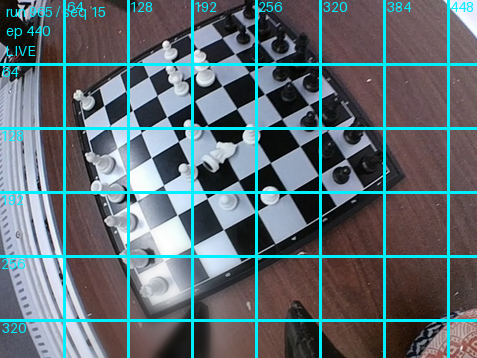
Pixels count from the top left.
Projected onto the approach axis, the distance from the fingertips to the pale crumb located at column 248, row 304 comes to 87 mm.
